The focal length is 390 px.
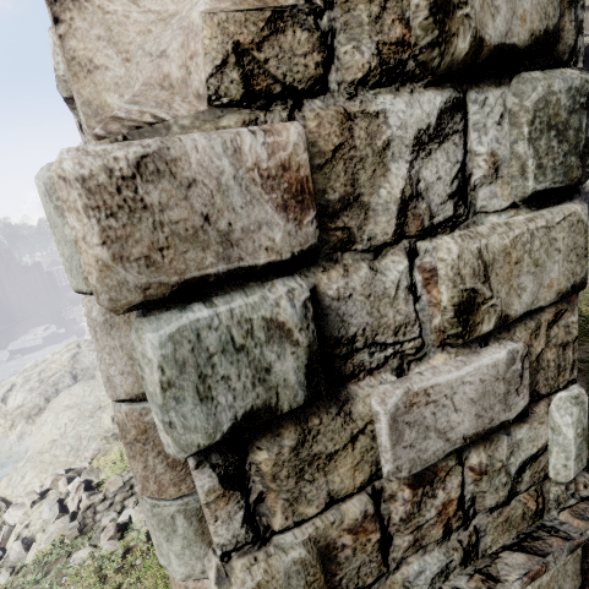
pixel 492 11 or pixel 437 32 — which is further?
pixel 492 11

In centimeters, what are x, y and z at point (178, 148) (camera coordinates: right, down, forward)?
(-40, -49, 136)

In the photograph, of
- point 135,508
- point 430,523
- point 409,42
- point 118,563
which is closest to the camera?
point 409,42

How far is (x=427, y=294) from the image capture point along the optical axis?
77.9 inches

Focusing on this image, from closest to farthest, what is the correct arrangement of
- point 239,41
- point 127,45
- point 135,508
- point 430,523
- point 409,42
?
point 239,41
point 127,45
point 409,42
point 430,523
point 135,508

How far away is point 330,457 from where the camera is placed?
6.12 feet

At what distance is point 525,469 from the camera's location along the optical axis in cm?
253

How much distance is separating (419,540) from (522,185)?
2046mm

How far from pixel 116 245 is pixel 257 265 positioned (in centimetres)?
51

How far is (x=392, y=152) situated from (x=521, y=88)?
0.77 m

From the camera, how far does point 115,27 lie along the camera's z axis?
162cm

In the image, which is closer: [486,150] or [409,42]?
[409,42]

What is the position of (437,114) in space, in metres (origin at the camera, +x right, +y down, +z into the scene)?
(0.65, -0.81, 1.85)

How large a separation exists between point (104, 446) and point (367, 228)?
12.2 m

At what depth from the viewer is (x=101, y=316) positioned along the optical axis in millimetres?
2014

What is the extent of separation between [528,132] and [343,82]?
1025mm

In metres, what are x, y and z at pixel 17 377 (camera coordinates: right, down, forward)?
(-13.23, 4.02, 18.25)

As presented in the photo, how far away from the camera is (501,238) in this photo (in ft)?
6.73

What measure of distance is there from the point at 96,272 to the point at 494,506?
267 centimetres

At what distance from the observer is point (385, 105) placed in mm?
1735

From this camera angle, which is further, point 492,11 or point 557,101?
point 557,101

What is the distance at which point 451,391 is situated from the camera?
205 centimetres

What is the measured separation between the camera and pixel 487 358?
2155 mm
